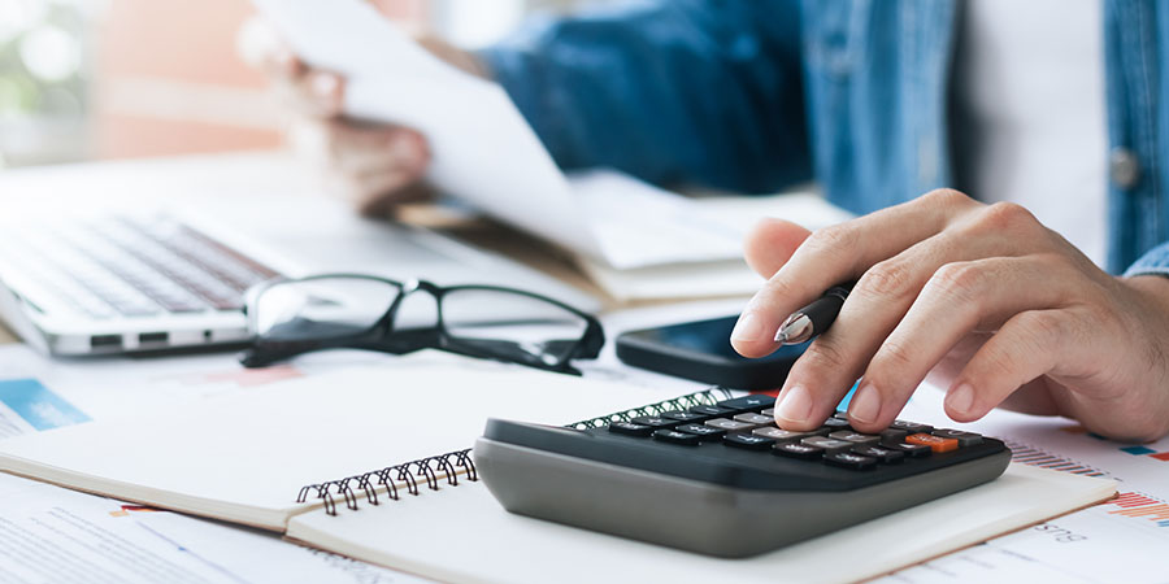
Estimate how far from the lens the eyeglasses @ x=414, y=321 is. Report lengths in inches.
26.6 inches
